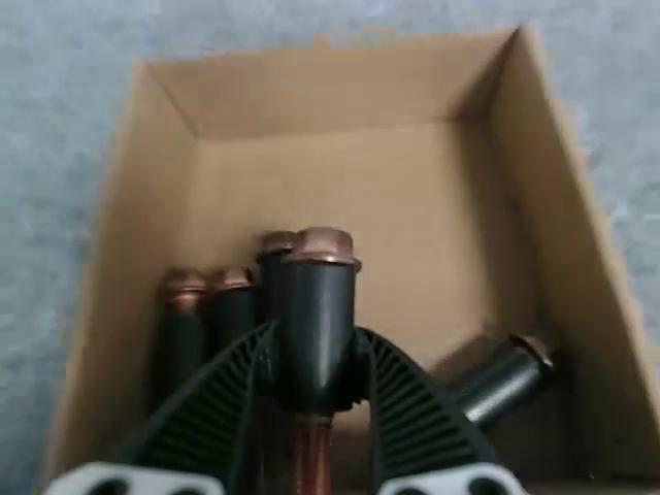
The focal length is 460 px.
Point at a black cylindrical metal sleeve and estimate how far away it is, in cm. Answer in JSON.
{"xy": [320, 301], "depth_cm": 11.7}
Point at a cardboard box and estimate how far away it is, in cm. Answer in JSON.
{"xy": [427, 144], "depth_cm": 21.7}
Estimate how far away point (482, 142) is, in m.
0.22
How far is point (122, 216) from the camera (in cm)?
15.6
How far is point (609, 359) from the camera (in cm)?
13.2
